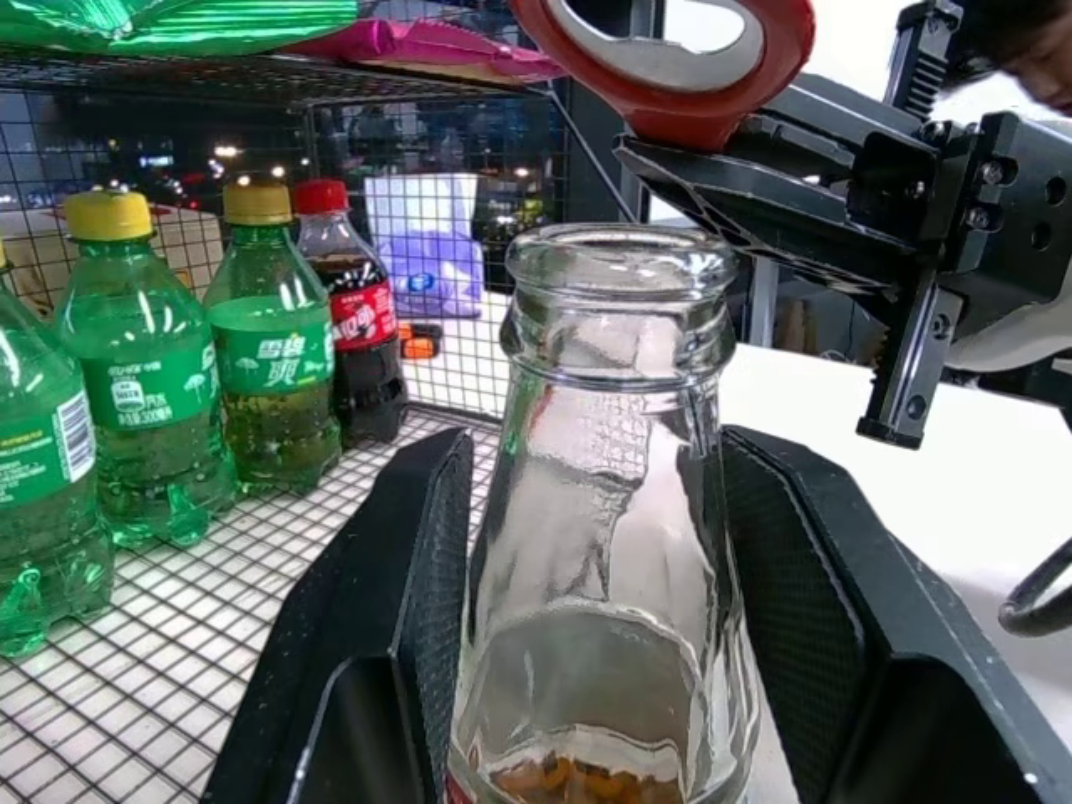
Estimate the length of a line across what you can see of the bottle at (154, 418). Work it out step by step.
Actual span ≈ 16.0 cm
Edges: (101, 192), (185, 546)
Apparent span = √((185 − 101)² + (546 − 192)²) = 364 px
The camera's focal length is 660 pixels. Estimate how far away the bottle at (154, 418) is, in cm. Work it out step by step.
Depth = focal length × actual span ÷ apparent span = 660 × 16.0 ÷ 364 = 29.0 cm
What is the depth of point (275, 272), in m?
0.317
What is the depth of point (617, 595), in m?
0.088
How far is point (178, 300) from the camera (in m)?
0.284
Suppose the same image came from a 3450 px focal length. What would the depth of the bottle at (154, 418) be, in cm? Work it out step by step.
Depth = focal length × actual span ÷ apparent span = 3450 × 16.0 ÷ 364 = 151.6 cm
